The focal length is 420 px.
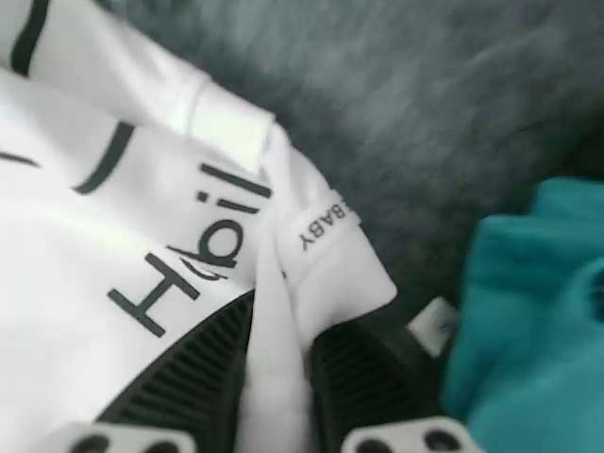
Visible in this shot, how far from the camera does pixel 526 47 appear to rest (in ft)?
0.364

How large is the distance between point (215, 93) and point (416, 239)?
0.072 metres

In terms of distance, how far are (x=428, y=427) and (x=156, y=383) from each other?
0.177ft

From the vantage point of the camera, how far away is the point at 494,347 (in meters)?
0.111

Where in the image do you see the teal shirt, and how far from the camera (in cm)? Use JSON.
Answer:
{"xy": [528, 311], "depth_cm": 10.9}

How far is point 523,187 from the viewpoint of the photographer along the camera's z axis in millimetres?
125

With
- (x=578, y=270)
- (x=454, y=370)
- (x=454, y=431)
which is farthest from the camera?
(x=454, y=370)

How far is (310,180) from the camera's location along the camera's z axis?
112 mm

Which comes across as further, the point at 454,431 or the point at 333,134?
the point at 333,134

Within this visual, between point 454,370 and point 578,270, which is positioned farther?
point 454,370

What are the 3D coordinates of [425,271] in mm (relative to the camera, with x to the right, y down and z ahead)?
(36, 14, 135)

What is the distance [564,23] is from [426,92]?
0.125 ft

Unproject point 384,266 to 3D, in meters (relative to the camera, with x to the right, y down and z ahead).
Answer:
(0.023, 0.013, 0.135)

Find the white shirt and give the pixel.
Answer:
(113, 237)

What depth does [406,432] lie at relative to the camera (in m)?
0.076

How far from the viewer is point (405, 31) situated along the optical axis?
109mm

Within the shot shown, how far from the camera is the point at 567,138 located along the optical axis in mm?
120

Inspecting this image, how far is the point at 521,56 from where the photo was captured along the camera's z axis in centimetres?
11.2

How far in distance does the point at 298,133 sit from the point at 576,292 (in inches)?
3.05
